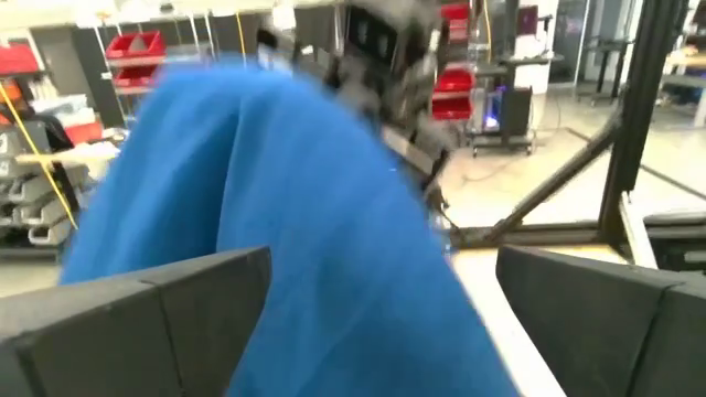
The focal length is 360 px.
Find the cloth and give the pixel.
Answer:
(298, 222)

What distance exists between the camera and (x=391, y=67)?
0.245 m

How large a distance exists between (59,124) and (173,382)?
2696 mm

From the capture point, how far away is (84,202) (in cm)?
264.2

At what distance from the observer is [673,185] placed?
2715 millimetres

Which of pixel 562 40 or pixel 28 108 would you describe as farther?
pixel 562 40

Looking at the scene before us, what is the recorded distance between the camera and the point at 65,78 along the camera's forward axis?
4.085 metres

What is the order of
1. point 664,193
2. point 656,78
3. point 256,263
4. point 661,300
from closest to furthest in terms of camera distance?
point 661,300 → point 256,263 → point 656,78 → point 664,193

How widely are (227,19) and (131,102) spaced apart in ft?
4.931

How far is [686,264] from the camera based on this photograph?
67.5cm

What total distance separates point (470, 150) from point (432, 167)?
387.4cm

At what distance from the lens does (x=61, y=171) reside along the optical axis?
2311mm

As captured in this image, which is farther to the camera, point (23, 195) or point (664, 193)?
point (664, 193)

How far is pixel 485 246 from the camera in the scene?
0.700m

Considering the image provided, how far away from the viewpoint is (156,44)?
3953 millimetres

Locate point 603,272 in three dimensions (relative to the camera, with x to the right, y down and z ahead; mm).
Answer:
(52, 15, 74)

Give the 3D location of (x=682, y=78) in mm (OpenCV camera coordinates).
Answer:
(3774, -1419, 4088)

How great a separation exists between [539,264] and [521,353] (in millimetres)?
447
